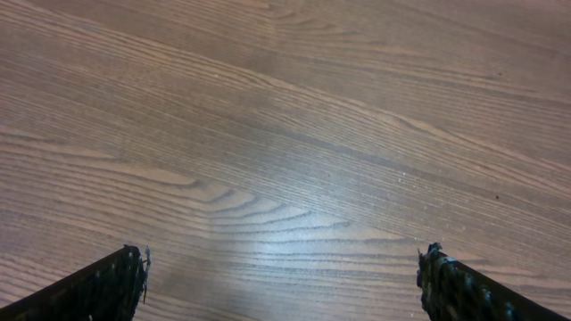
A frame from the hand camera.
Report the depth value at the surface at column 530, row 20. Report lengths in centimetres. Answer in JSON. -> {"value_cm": 51.1}
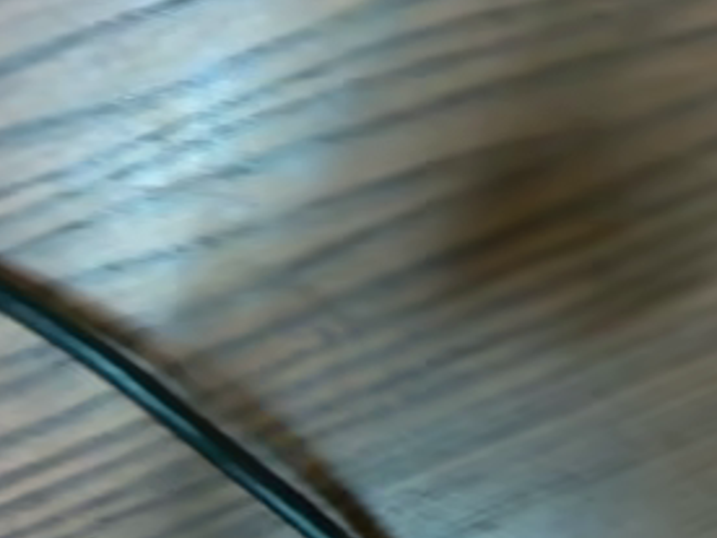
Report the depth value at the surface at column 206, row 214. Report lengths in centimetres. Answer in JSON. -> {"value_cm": 12.6}
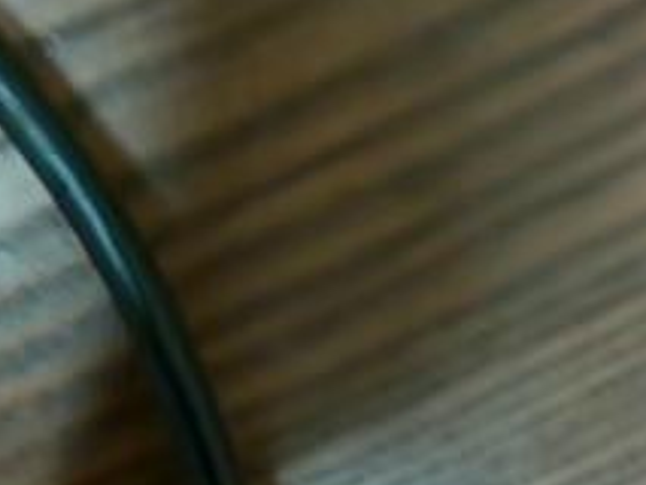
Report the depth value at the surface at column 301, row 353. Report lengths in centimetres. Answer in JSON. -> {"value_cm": 9.0}
